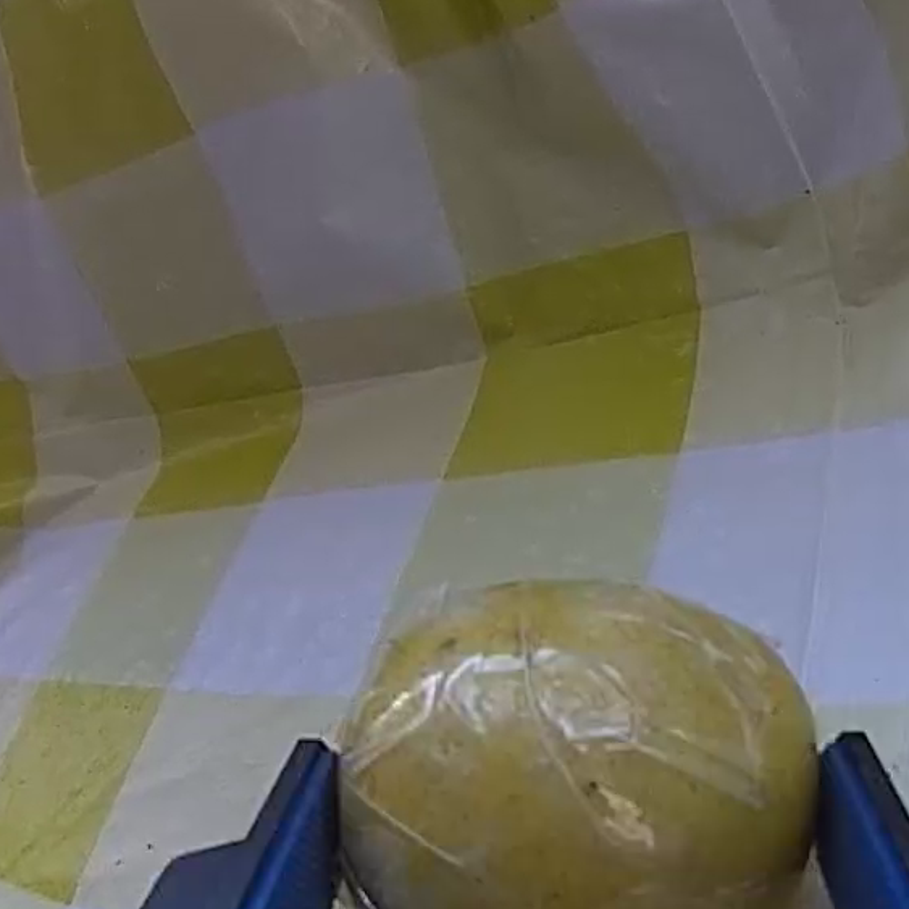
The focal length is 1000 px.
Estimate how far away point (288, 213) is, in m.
0.232
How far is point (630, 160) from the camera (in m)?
0.207
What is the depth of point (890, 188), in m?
0.184
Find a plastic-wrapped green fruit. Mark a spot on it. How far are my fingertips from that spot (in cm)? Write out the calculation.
Where the fingertips would meet: pixel (593, 790), depth: about 12.9 cm
Plastic-wrapped green fruit: pixel (575, 774), depth: about 10.0 cm
Ahead = object depth - fingertip depth = 10.0 - 12.9 = -2.9 cm
Right of the fingertips: about -0.2 cm
Down from the fingertips: about -1.0 cm
Straight-line distance = sqrt(ahead^2 + right^2 + down^2) = sqrt((-2.9)^2 + (-0.2)^2 + (-1.0)^2) = 3.1 cm
